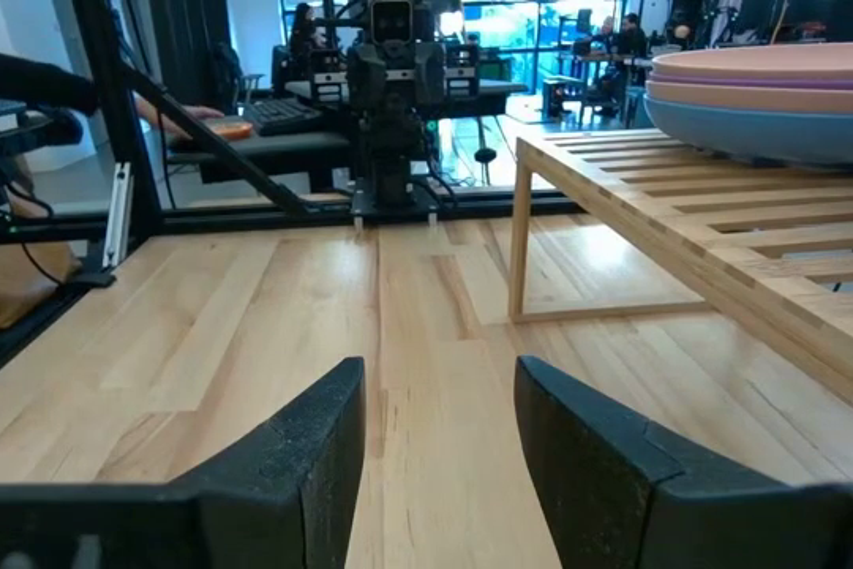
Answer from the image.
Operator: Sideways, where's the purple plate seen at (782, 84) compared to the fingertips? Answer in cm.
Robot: 18.2 cm to the right
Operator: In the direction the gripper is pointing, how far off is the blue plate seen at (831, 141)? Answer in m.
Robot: 0.167 m
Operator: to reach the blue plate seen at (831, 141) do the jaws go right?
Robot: yep
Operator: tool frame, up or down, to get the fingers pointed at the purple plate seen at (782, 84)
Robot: up
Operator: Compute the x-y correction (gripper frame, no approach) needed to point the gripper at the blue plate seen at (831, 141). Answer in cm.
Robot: 20.7 cm to the right, 3.6 cm up
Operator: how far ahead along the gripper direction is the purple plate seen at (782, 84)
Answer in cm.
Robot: 17.7 cm
